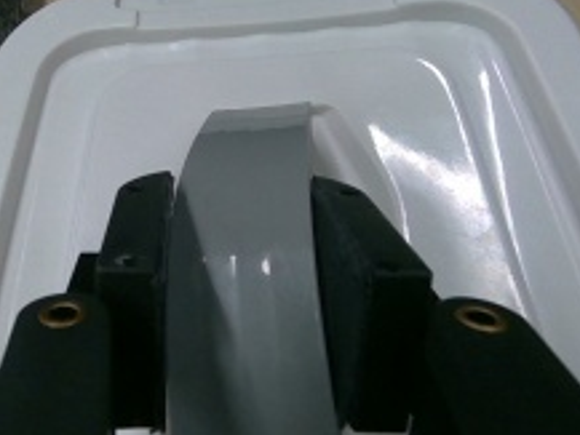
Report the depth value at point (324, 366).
The camera is 81 millimetres from point (324, 366).
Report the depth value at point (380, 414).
The camera is 81 millimetres from point (380, 414).
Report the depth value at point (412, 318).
The camera is 75 millimetres from point (412, 318).
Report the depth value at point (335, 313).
The camera is 85 millimetres from point (335, 313).
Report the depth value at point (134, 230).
The camera is 80 millimetres from point (134, 230).
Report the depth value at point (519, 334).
The camera is 72 millimetres from point (519, 334).
